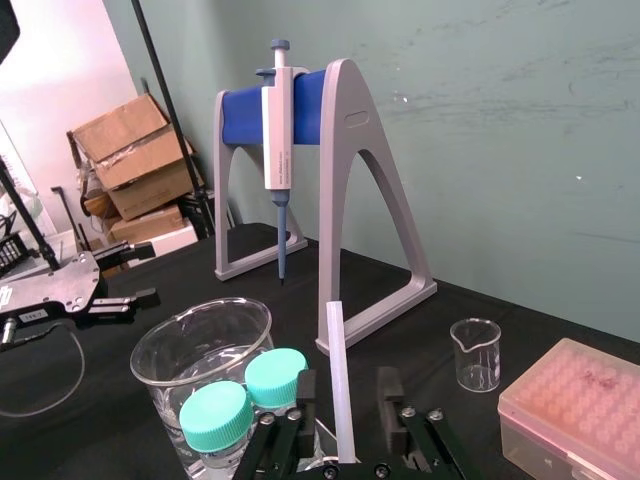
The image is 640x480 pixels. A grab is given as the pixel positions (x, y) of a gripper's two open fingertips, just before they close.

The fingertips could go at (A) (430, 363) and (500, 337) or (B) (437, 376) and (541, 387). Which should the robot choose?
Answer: A

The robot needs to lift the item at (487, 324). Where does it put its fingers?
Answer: [[440, 359], [514, 362]]

